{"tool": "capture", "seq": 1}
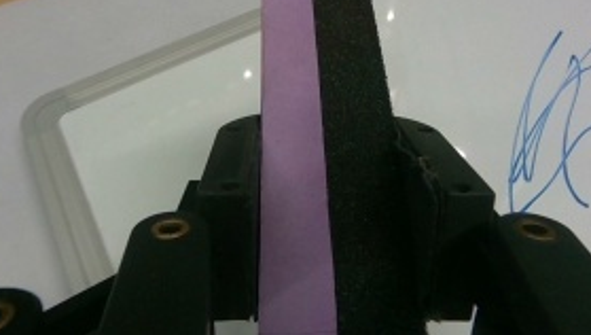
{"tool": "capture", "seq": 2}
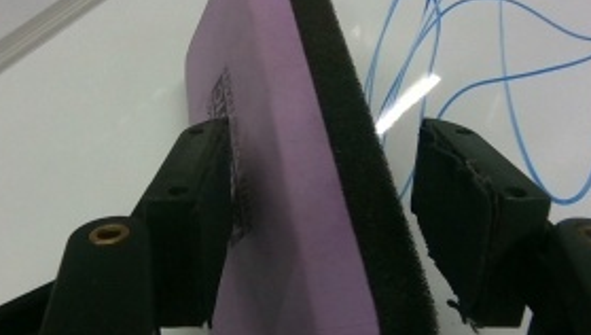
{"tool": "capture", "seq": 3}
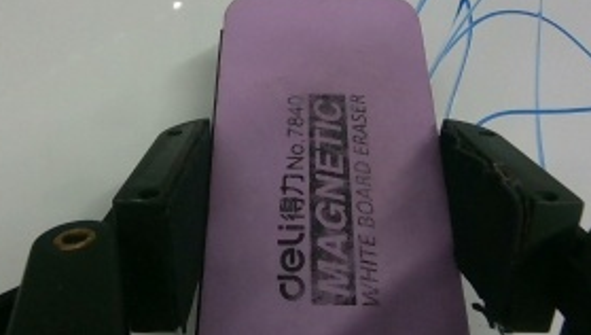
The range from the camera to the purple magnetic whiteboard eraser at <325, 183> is 3.4 inches.
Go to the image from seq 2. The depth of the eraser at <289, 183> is 3.5 inches.
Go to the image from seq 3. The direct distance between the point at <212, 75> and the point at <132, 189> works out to 3.1 inches.
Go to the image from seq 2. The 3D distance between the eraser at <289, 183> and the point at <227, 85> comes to 1.8 inches.
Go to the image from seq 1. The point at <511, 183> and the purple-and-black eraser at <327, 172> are 5.7 inches apart.
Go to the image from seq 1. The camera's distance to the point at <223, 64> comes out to 9.7 inches.
